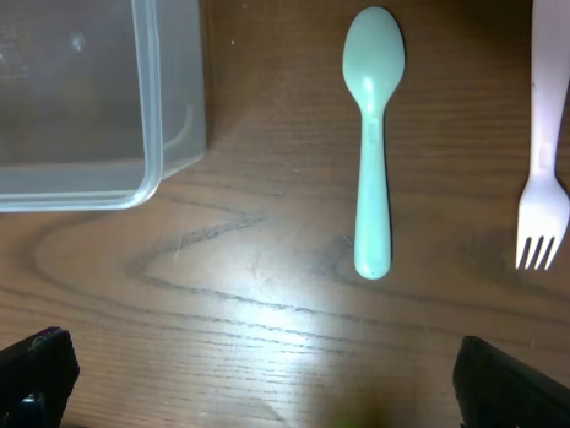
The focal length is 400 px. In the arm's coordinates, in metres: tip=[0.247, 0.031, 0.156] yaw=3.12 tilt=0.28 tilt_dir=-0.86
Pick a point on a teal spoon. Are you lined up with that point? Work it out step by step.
Teal spoon: at (375, 42)
Spot straight below the gripper: (309, 216)
Error right in the picture ≈ 0.033 m
Error up in the picture ≈ 0.102 m
Picture right, in the arm's axes = (cos(yaw), sin(yaw)) = (cos(3.12), sin(3.12)) = (-1.000, 0.022)
Picture up, in the arm's axes = (-sin(yaw), cos(yaw)) = (-0.022, -1.000)
Move = error right × picture right + error up × picture up = 0.033 × (-1.000, 0.022) + 0.102 × (-0.022, -1.000) = (-0.035, -0.101) m
Goal = tip + move = (0.247, 0.031) + (-0.035, -0.101) = (0.212, -0.070) m
Distance to move = √((-0.035)² + (-0.101)²) = 0.107 m
Lined up (within 0.02 m)? 0.107 ≥ 0.02, so no
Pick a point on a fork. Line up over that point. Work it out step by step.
Fork: at (544, 206)
Spot straight below the gripper: (309, 216)
Error right in the picture ≈ 0.131 m
Error up in the picture ≈ 0.014 m
Picture right, in the arm's axes = (cos(yaw), sin(yaw)) = (cos(3.12), sin(3.12)) = (-1.000, 0.022)
Picture up, in the arm's axes = (-sin(yaw), cos(yaw)) = (-0.022, -1.000)
Move = error right × picture right + error up × picture up = 0.131 × (-1.000, 0.022) + 0.014 × (-0.022, -1.000) = (-0.131, -0.011) m
Goal = tip + move = (0.247, 0.031) + (-0.131, -0.011) = (0.116, 0.020) m
Distance to move = √((-0.131)² + (-0.011)²) = 0.131 m
Lined up before moving (within 0.02 m)? 0.131 ≥ 0.02, so no
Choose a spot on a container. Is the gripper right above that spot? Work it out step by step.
Container: at (37, 102)
Spot straight below the gripper: (309, 216)
Error right in the picture ≈ -0.193 m
Error up in the picture ≈ 0.072 m
Picture right, in the arm's axes = (cos(yaw), sin(yaw)) = (cos(3.12), sin(3.12)) = (-1.000, 0.022)
Picture up, in the arm's axes = (-sin(yaw), cos(yaw)) = (-0.022, -1.000)
Move = error right × picture right + error up × picture up = -0.193 × (-1.000, 0.022) + 0.072 × (-0.022, -1.000) = (0.191, -0.076) m
Goal = tip + move = (0.247, 0.031) + (0.191, -0.076) = (0.438, -0.045) m
Distance to move = √(0.191² + (-0.076)²) = 0.206 m
Lined up (within 0.02 m)? 0.206 ≥ 0.02, so no
